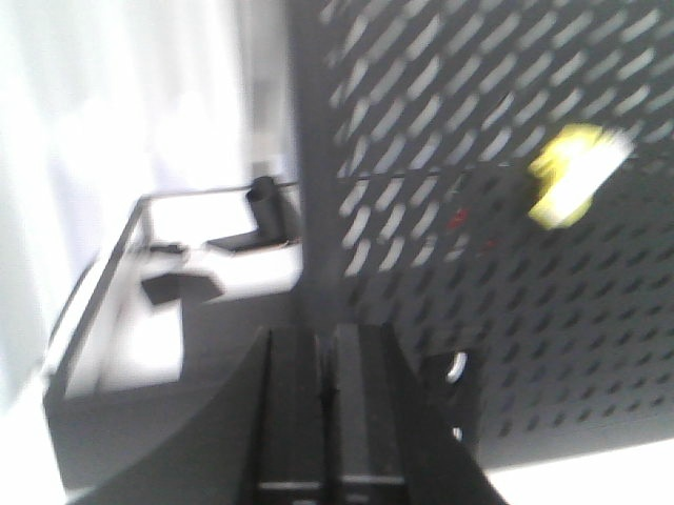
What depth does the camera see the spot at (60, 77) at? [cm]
About 85.5 centimeters.
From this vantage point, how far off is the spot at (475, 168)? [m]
About 0.232 meters.
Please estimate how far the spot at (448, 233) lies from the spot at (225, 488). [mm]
About 193 millimeters.
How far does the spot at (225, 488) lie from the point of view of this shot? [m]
About 0.061 meters.
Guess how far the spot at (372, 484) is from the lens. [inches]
About 2.7 inches.
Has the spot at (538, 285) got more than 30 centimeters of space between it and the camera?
No.
